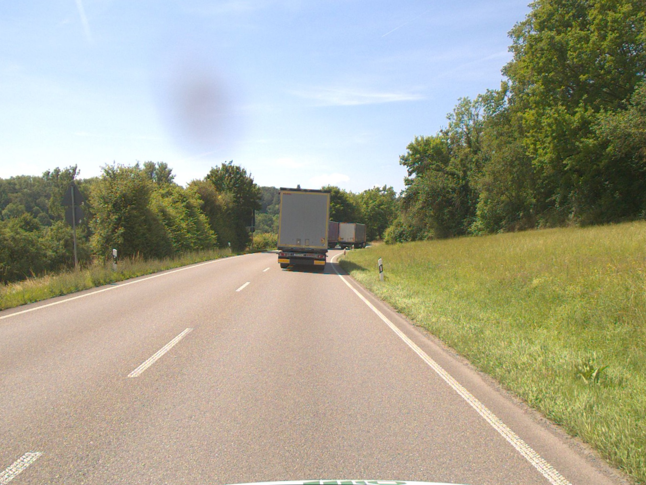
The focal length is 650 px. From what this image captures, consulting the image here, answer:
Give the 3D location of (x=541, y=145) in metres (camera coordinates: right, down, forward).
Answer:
(14.66, -6.19, 43.86)

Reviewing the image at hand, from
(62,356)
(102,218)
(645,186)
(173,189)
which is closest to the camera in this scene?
(62,356)

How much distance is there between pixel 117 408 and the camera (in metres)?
5.95

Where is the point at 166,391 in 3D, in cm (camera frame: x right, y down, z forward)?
(-157, 143, 656)

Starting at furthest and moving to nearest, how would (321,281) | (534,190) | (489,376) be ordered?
(534,190)
(321,281)
(489,376)

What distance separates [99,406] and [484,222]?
2307 inches

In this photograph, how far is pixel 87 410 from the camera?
19.0 ft

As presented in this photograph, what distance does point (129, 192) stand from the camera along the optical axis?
109 feet

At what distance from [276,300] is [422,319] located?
5.23 metres

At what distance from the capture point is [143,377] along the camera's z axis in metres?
7.15

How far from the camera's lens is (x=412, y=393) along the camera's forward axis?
6672mm

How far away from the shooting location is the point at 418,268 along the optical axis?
29.2 metres

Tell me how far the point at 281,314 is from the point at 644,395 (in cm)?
856

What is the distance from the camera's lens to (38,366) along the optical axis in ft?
25.2

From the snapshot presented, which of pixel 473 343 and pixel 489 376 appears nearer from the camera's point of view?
pixel 489 376

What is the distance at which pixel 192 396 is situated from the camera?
21.3ft

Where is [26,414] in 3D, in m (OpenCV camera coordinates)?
(-2.57, 1.42, 5.66)

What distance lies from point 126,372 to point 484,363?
4.31 meters

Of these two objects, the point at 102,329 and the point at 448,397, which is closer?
the point at 448,397

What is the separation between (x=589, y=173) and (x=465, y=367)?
41.1m

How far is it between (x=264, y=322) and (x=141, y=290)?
277 inches

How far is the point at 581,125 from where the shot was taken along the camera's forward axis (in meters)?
42.1
